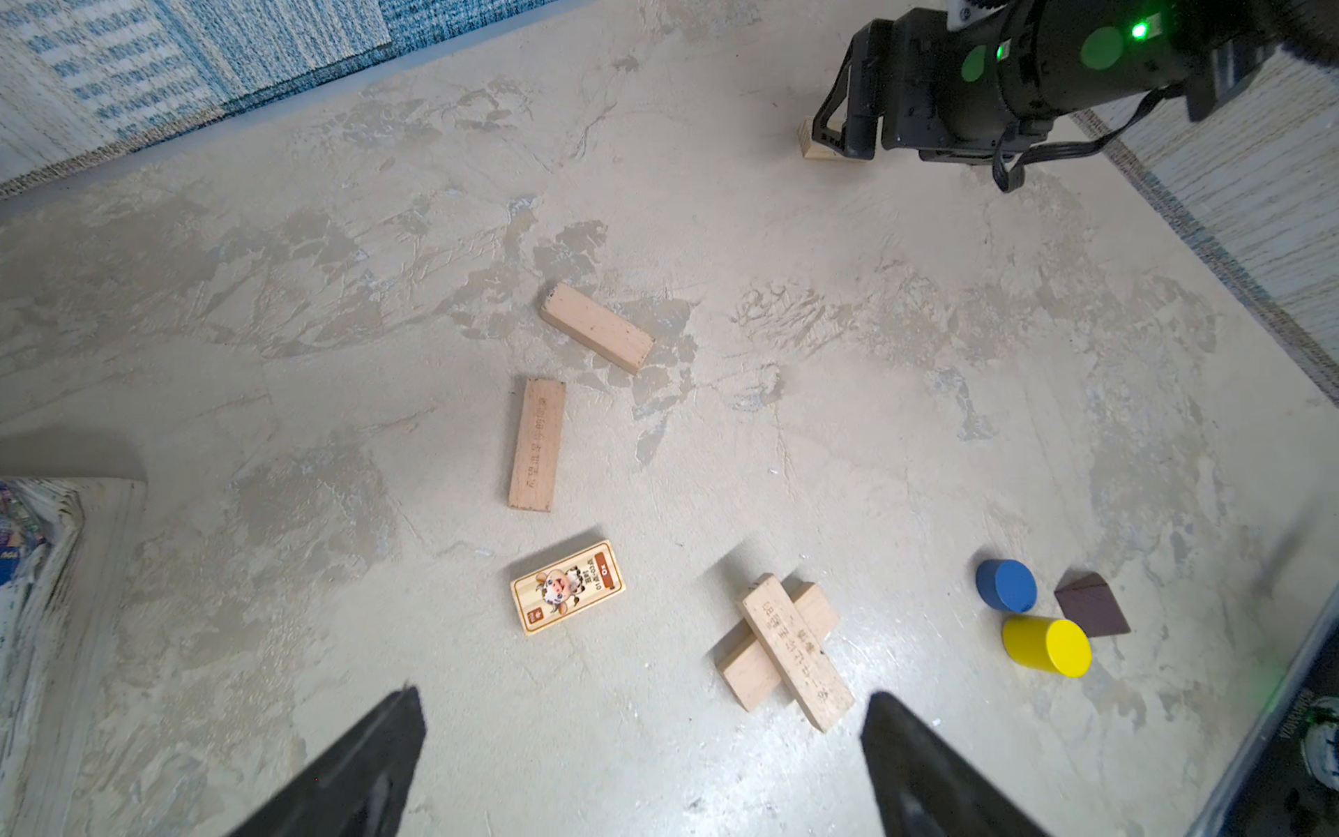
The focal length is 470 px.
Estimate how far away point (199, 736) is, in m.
0.23
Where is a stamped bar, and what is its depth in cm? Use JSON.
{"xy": [535, 443], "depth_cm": 28.3}
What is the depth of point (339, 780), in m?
0.07
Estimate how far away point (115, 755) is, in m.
0.23
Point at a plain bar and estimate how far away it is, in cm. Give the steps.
Pixel: (595, 337)
Edges: (543, 294), (647, 358)
Size in the image = √((647 - 543)² + (358 - 294)²) = 122 px
Actual size ≈ 8.0 cm
Depth = focal length × actual size / size in the image = 470 × 8.0 / 122 = 30.8 cm
